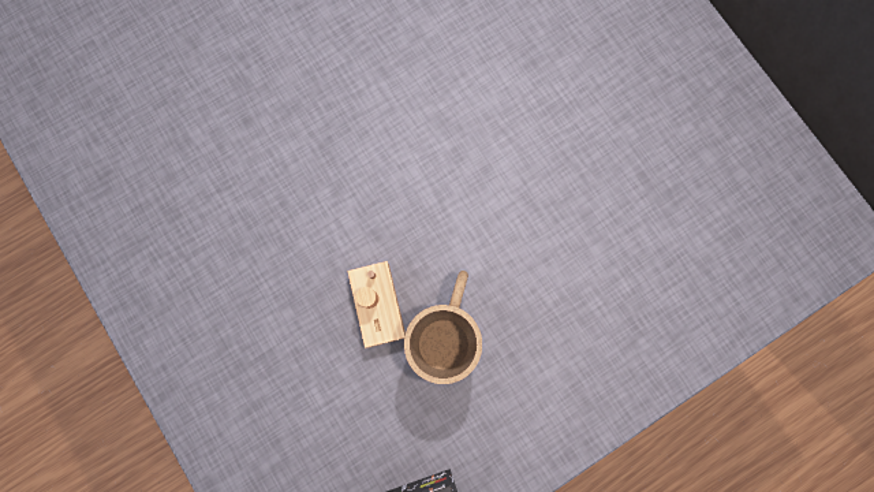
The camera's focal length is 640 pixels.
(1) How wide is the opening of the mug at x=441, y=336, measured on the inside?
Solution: 6.1 centimetres
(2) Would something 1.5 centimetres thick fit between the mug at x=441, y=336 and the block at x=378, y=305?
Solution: no
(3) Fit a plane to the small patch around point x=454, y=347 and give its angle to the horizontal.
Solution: 0 degrees
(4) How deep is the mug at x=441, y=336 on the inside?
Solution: 8.5 centimetres
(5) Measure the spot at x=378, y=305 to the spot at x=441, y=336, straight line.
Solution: 7.3 centimetres
